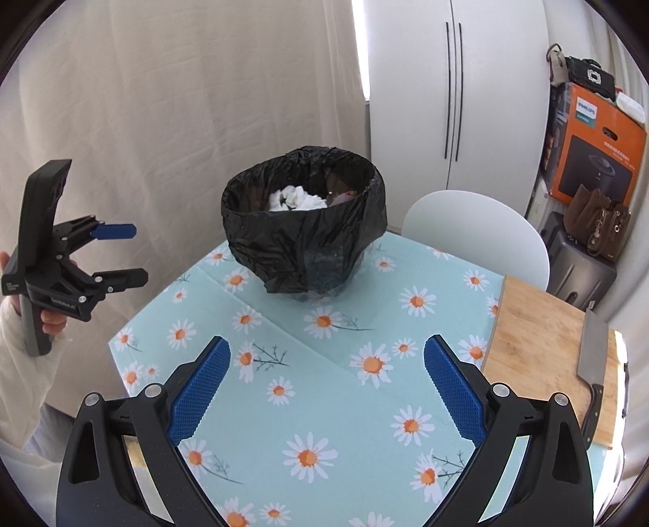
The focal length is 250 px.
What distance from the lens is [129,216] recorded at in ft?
1.650

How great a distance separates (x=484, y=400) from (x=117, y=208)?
0.737m

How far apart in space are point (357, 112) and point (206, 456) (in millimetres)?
1474

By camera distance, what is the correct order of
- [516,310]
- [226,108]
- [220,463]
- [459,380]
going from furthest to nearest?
[226,108]
[516,310]
[220,463]
[459,380]

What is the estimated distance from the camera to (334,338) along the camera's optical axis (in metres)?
0.362

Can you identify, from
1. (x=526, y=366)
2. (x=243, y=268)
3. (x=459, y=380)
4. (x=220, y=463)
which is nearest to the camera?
(x=459, y=380)

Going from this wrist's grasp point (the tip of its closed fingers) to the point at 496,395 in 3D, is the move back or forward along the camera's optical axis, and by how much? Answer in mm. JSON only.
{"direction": "back", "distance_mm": 69}

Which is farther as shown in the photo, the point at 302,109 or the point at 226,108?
the point at 302,109

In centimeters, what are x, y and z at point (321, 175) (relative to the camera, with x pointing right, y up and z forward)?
(-0.4, 17.7, 44.6)

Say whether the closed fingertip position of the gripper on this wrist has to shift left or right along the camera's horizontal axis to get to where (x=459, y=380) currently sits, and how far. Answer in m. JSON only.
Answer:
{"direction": "right", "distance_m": 0.049}

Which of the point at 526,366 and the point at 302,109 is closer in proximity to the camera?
the point at 526,366

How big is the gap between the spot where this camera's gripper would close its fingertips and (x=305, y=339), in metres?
0.248

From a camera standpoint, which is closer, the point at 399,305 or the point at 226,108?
the point at 399,305

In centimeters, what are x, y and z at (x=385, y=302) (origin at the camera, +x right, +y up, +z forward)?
(10.2, -5.4, 39.9)

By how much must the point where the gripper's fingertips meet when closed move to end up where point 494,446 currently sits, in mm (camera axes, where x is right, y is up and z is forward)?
(45, -11, -87)

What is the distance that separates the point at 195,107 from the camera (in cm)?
52.7

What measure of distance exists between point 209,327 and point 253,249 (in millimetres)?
197

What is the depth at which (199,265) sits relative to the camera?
522 mm

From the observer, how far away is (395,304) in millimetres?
393

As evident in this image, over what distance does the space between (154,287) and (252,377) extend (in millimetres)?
530

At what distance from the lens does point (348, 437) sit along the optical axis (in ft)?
0.834

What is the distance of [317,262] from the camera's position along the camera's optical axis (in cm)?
31.0

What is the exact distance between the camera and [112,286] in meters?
0.151

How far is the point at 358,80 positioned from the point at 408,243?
111.4 centimetres

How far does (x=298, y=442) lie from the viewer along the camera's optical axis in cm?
25.4

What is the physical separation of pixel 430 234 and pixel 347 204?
37.2 cm

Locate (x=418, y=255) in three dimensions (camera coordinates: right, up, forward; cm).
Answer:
(18.7, 2.8, 47.0)
